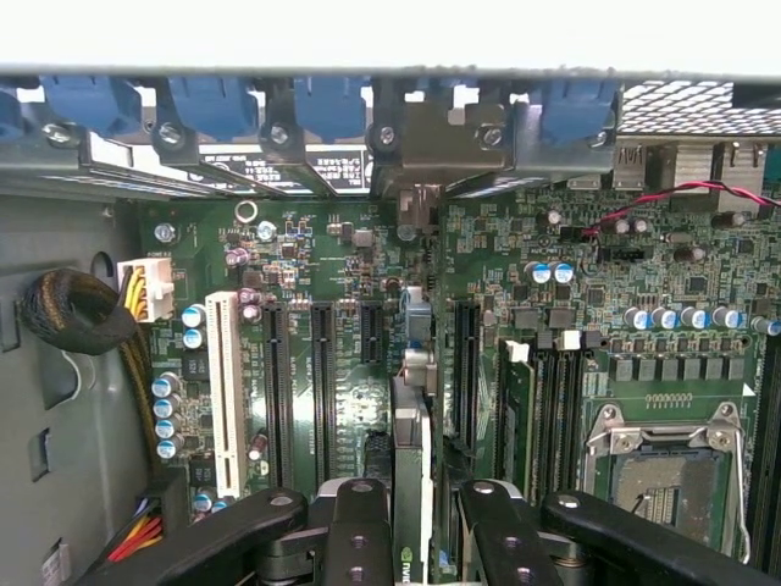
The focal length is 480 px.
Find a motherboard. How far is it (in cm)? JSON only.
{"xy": [574, 354], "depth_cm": 20.3}
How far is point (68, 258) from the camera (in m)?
0.162
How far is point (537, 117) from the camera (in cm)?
9.0
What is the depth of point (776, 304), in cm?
21.4
